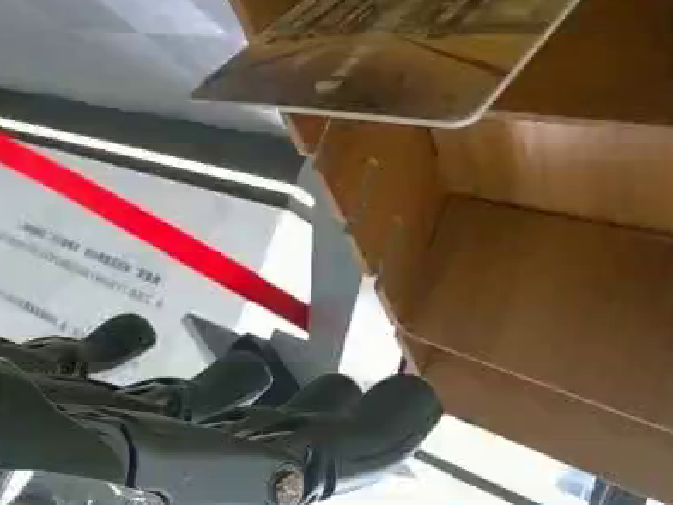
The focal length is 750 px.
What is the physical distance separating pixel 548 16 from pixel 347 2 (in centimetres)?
4.1

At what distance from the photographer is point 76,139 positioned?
3.929 metres

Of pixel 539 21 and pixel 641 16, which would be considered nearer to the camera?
pixel 539 21

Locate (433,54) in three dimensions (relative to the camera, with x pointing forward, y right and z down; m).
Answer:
(0.112, 0.014, -0.030)

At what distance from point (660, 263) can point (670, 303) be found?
0.012 m

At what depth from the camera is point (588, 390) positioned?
215 millimetres

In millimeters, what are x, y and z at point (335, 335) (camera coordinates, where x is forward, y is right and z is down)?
(1273, -6, 138)

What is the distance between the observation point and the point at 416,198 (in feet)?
0.791

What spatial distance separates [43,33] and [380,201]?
126.16 inches

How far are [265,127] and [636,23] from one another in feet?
10.644

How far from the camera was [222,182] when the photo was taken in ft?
11.285

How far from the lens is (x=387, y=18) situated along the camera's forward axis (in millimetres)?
127

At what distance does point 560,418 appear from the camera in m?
0.238

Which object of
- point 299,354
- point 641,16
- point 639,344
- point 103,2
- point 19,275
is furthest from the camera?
point 19,275

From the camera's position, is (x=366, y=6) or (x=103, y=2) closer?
(x=366, y=6)

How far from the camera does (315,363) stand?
4.182 ft

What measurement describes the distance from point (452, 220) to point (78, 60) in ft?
10.877

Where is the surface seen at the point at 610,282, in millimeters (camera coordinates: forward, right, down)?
(223, 76, 8)

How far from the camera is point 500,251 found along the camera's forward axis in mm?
241

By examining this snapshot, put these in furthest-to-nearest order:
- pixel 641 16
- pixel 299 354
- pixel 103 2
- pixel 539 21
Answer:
pixel 103 2, pixel 299 354, pixel 641 16, pixel 539 21

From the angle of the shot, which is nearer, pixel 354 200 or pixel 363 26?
pixel 363 26

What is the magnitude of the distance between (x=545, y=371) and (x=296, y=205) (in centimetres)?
304.6

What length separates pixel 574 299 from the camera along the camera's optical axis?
0.225 m
